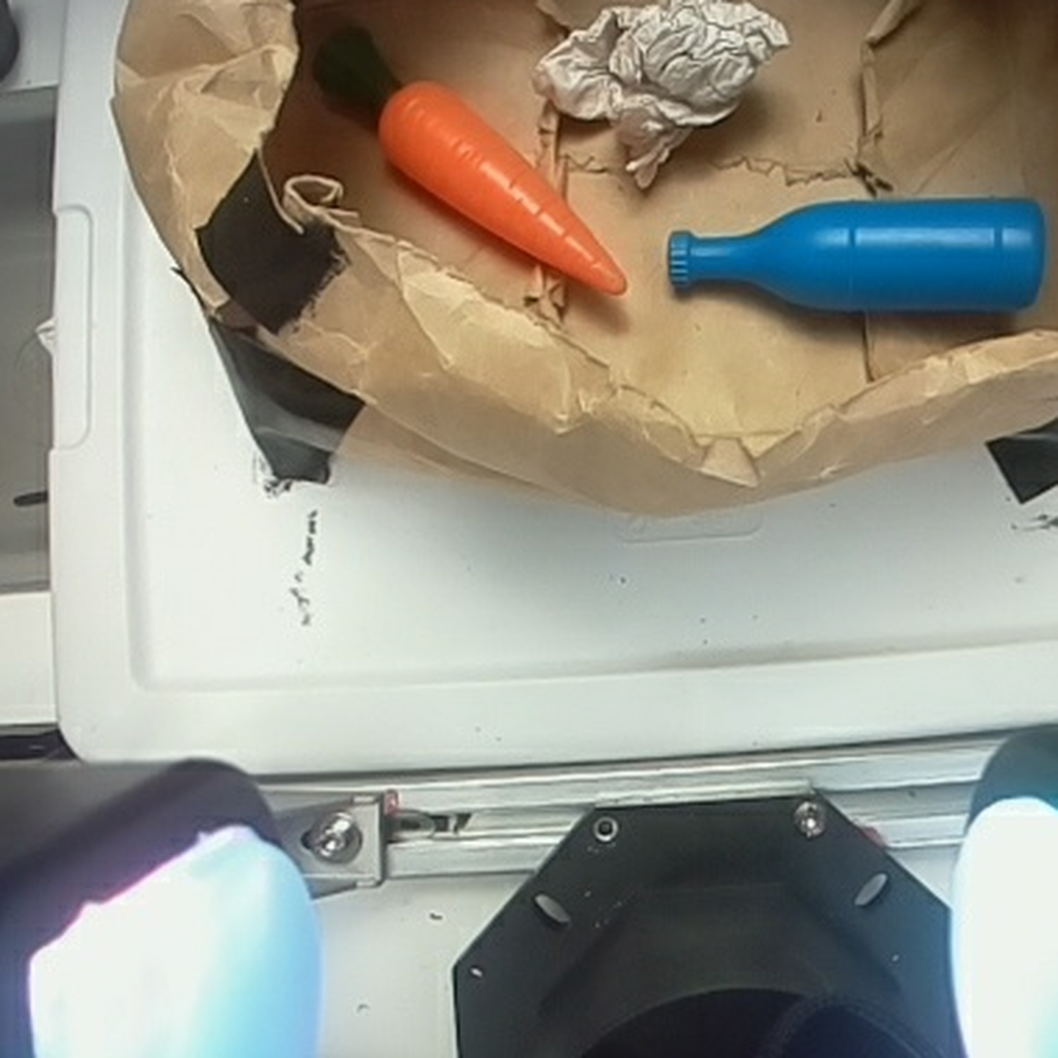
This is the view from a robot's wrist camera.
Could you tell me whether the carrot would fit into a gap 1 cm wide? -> No
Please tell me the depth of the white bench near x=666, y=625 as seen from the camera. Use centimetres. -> 28.6 cm
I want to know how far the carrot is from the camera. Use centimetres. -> 27.3 cm
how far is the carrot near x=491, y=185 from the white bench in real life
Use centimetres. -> 14.4 cm
